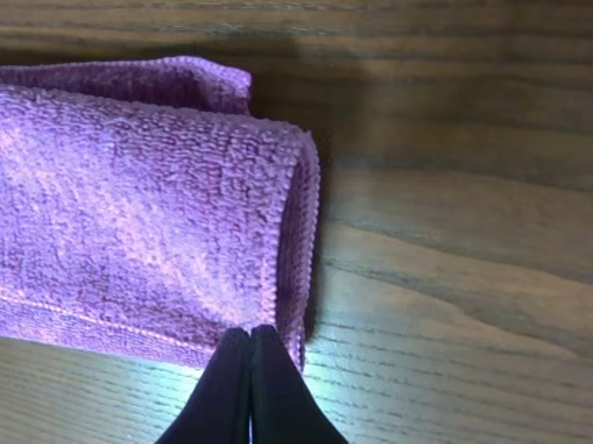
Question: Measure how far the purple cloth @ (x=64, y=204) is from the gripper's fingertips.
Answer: 0.086 m

